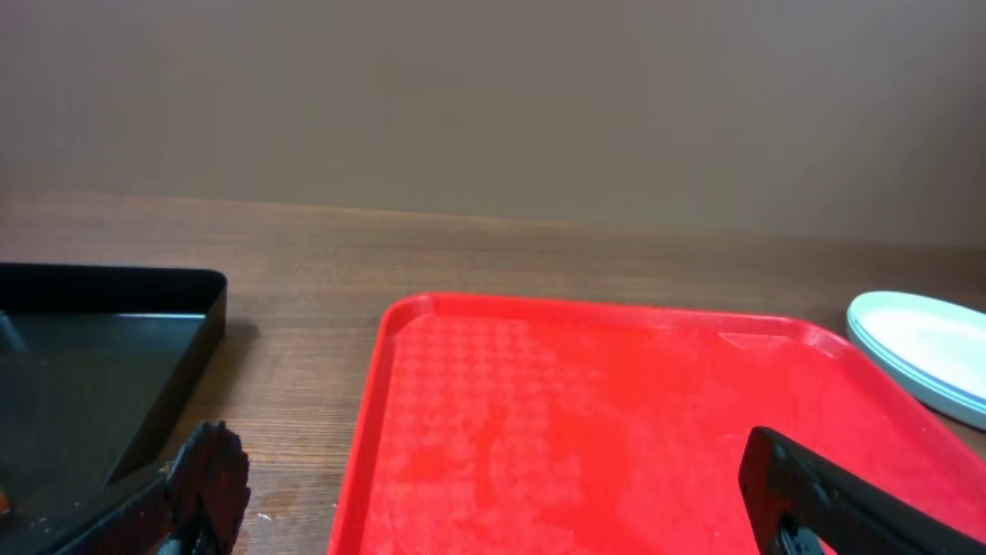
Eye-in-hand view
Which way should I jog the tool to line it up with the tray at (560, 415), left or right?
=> Right.
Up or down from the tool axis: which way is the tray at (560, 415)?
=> Down.
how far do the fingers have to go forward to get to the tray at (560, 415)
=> ~19.2 cm.
